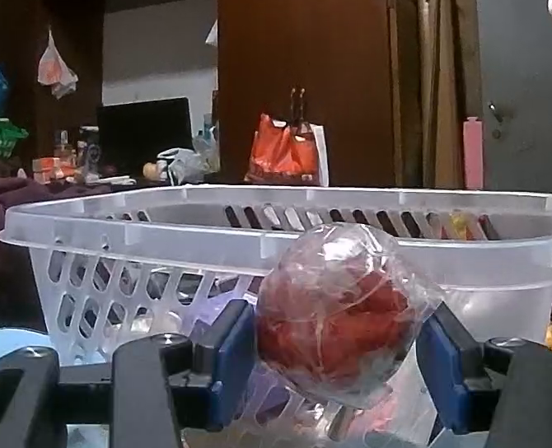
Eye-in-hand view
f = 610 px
1. I need to know: is the point at 208,161 nearer the camera than the round red sweet seen at 336,327 is? True or false?
false
2. For this image, determine the depth of the point at 294,53. In metres, please. No need to be exact.
2.5 metres
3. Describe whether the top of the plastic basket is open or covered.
Open
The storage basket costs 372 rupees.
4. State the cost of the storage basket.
The storage basket costs 372 rupees.
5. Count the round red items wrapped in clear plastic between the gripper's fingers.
There is one round red item in clear wrapping.
6. Which of the point at 254,263 and the point at 194,117 is at the front, depth-wise?
the point at 254,263
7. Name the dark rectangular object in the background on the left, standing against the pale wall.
It looks like a black monitor or TV screen.
